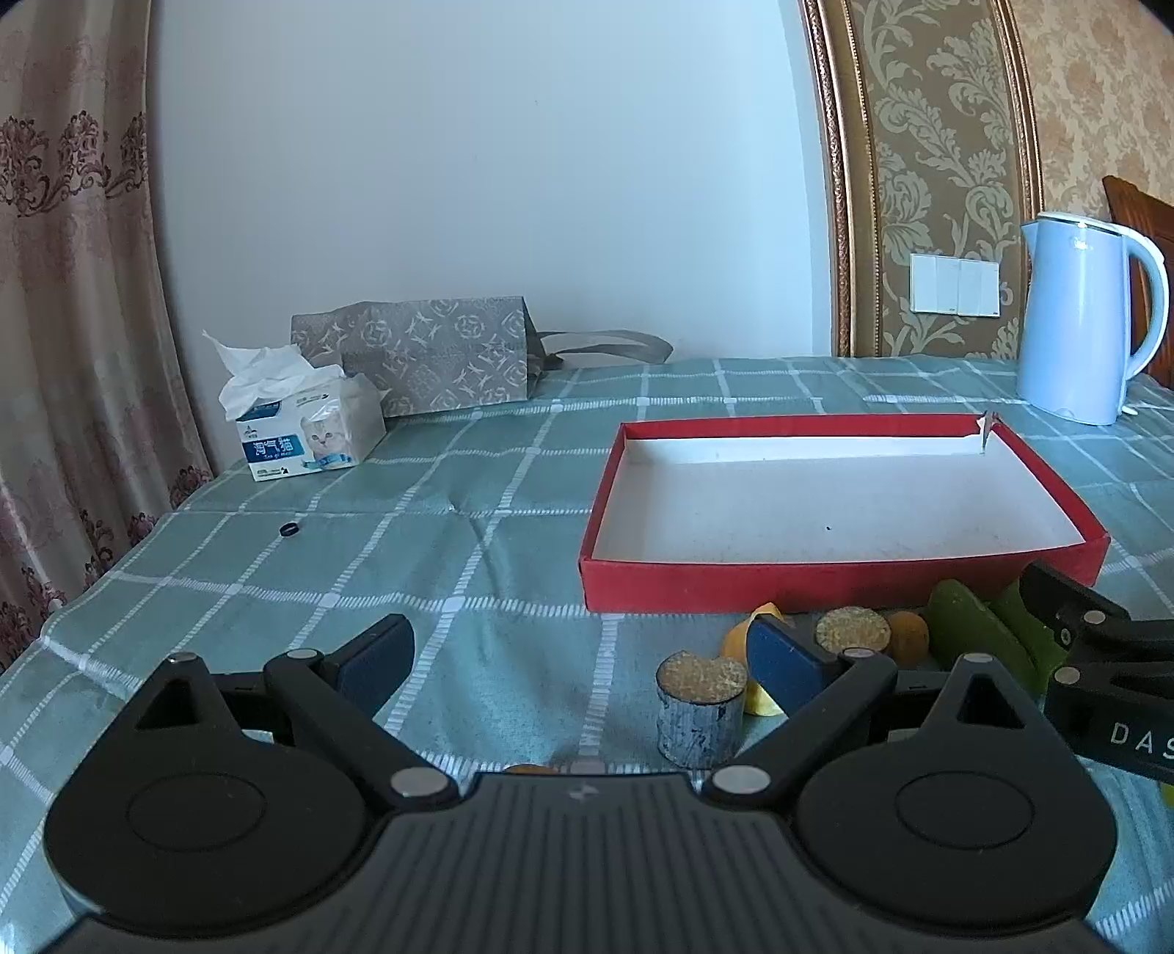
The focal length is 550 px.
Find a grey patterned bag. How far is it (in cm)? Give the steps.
Position in the image: (442, 352)
Edge pixels: (479, 298), (483, 404)
Size in the image = √((483 - 479)² + (404 - 298)²) = 106 px
Physical size ≈ 11.6 cm
Distance from the camera = focal length · physical size / size in the image = 550 · 11.6 / 106 = 60.2 cm
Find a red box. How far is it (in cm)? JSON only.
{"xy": [813, 511], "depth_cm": 33.6}
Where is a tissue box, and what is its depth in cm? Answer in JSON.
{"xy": [320, 428], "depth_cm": 47.5}
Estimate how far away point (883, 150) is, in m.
0.59
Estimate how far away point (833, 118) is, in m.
0.57
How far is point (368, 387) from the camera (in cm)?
53.7
